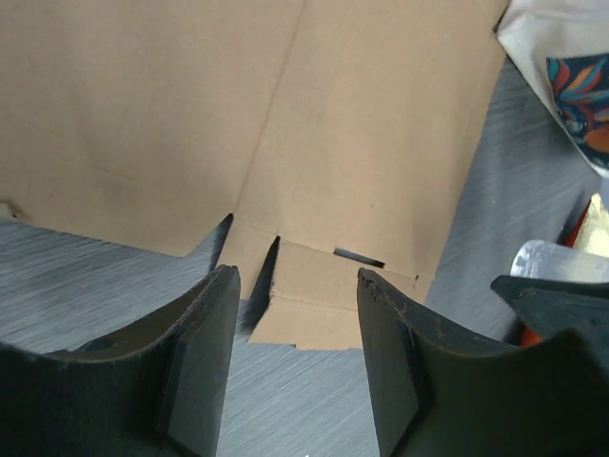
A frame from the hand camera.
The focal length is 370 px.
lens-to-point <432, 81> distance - 25cm
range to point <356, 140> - 22cm
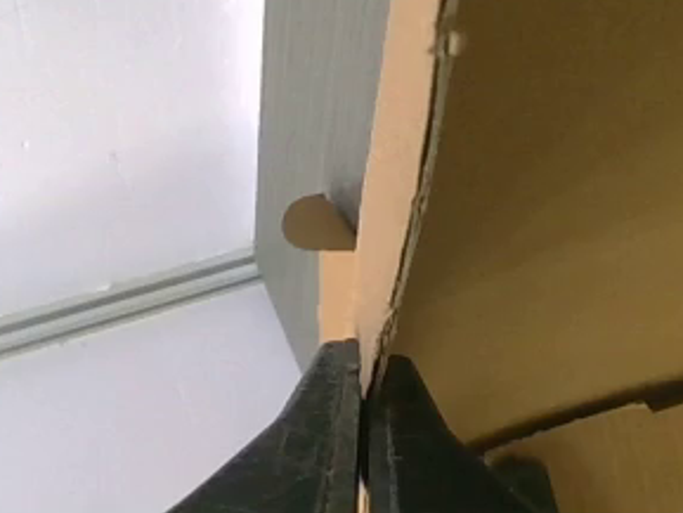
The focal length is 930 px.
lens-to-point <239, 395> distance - 90cm
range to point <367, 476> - 10cm
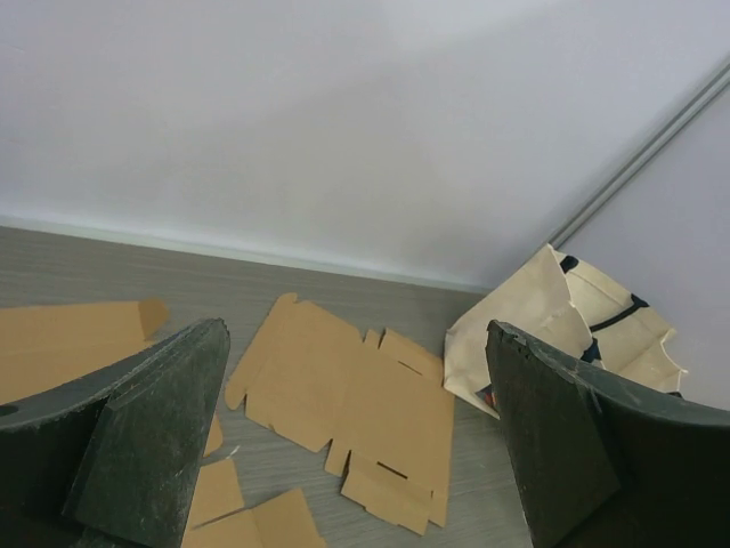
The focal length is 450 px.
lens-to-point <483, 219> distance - 91cm
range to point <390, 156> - 73cm
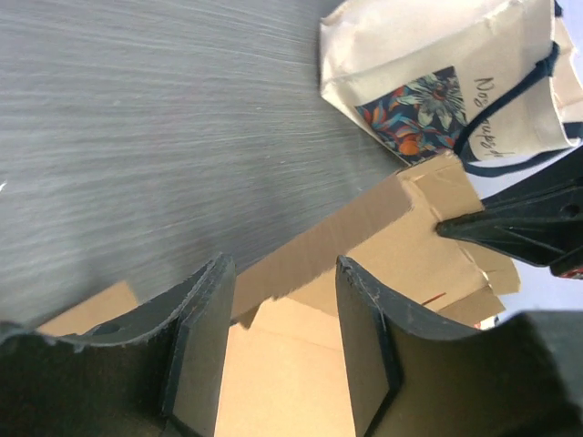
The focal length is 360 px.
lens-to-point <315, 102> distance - 47cm
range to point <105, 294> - 22cm
